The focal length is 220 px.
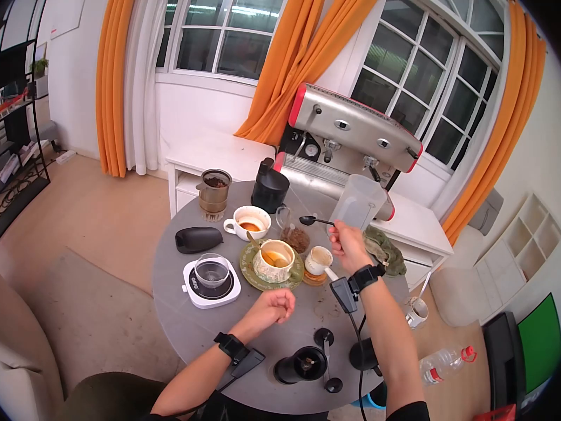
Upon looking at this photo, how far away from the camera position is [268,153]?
125.8 cm

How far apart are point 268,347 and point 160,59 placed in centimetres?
178.0

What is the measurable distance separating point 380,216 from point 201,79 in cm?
143.9

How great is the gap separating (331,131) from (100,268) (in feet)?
4.71

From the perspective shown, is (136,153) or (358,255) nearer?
(358,255)

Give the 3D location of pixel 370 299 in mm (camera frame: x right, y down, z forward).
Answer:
(159, 153, 331)

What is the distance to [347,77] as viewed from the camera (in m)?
1.13

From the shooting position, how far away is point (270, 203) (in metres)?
0.71

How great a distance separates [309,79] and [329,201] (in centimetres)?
74.4

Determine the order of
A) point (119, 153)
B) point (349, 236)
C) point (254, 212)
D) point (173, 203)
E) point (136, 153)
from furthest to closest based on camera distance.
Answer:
point (136, 153)
point (119, 153)
point (173, 203)
point (254, 212)
point (349, 236)

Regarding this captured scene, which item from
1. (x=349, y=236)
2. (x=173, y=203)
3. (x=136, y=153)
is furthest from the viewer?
(x=136, y=153)

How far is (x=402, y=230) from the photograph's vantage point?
3.730 ft

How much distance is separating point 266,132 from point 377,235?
938 millimetres

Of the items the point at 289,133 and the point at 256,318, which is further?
the point at 289,133

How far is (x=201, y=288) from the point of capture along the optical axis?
43.3 cm

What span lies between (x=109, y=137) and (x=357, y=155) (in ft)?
5.60

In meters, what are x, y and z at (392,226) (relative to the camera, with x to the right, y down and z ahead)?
(0.637, 0.089, 1.105)

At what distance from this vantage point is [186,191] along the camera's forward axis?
44.57 inches

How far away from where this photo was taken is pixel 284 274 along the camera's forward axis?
19.20 inches

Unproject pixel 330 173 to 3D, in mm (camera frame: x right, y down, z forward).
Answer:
(249, -181, 1038)

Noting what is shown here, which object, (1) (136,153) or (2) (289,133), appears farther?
(1) (136,153)

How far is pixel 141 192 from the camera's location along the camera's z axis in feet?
4.93

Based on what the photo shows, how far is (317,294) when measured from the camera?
52.6 centimetres
